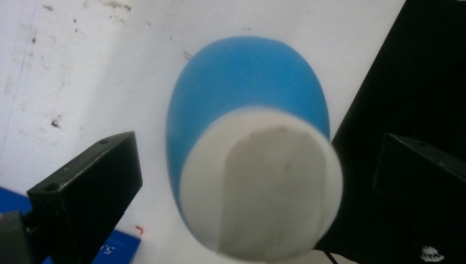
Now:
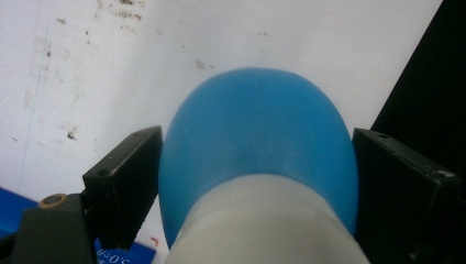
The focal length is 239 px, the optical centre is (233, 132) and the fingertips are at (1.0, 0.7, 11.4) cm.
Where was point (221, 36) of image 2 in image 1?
[208, 30]
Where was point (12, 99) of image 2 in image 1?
out of view
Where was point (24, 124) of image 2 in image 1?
[4, 112]
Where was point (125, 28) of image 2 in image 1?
[115, 17]
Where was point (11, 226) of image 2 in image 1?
out of view
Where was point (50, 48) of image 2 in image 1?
[35, 35]
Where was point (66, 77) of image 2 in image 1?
[52, 64]
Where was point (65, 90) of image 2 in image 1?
[50, 77]
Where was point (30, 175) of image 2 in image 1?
[9, 164]
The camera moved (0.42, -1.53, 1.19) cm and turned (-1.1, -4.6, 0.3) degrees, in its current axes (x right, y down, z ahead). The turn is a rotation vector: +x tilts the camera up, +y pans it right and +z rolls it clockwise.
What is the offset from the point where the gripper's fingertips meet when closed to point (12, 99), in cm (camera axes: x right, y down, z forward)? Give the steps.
Match in image 1: out of view, so can't triangulate
Depth by eye ~ 22.4 cm
Right of the camera ~ -20.9 cm
Down from the camera ~ -3.1 cm
Offset = (right, down, depth) - fingertips = (-20.9, -3.1, 22.4) - (1.0, 0.7, 11.4) = (-21.9, -3.8, 11.0) cm
Is that point where the fingertips would close? no
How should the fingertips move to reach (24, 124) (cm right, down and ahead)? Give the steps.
Match in image 1: (4, 112)
Lens distortion: small
With the camera's turn undone = (4, 112) rotated by (1.1, 4.6, -0.3) degrees = (38, 110)
Disparity in x = 38 - 24 = 14 px
Pixels from centre = 38 - 233 = -195 px
Depth = (focal length * move right - pixels from centre * move ahead) / disparity = (239 * 0.42 - (-195) * 1.19) / 14 = (100.38 - (-232.05)) / 14 = 332.43 / 14 = 23.7 cm
Right of the camera ~ -20.9 cm
Down from the camera ~ -0.7 cm
Offset = (right, down, depth) - fingertips = (-20.9, -0.7, 23.7) - (1.0, 0.7, 11.4) = (-21.9, -1.4, 12.3) cm
Is that point where the fingertips would close? no
